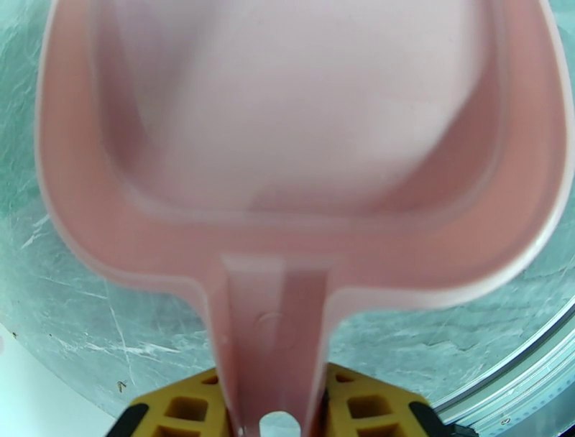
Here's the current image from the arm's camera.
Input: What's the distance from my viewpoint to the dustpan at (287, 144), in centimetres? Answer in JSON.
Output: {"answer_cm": 8.3}
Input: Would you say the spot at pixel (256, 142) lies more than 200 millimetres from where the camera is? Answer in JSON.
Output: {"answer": false}
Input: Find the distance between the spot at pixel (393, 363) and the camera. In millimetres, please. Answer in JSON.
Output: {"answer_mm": 139}
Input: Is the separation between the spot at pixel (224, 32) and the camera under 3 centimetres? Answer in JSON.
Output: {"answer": false}
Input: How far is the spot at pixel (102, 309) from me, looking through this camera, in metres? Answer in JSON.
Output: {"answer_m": 0.157}
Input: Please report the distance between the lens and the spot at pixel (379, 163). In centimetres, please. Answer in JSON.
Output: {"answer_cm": 8.2}
